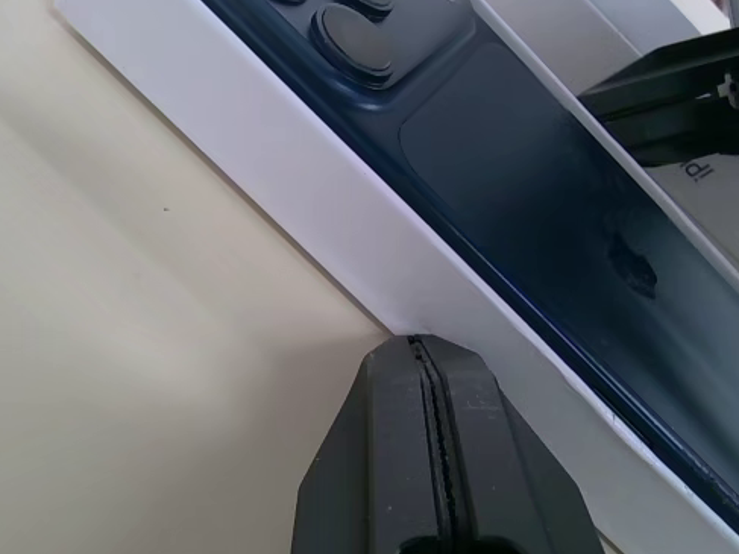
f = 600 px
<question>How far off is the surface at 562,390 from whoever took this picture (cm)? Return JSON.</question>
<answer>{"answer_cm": 9.3}</answer>
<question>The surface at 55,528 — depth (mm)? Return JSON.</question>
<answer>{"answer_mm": 67}</answer>
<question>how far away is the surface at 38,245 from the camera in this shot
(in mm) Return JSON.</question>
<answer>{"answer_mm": 82}</answer>
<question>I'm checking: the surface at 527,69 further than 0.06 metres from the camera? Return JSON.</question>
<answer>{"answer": true}</answer>
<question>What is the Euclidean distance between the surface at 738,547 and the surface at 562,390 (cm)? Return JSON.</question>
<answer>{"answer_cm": 3.8}</answer>
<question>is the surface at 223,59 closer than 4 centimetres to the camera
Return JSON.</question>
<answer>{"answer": false}</answer>
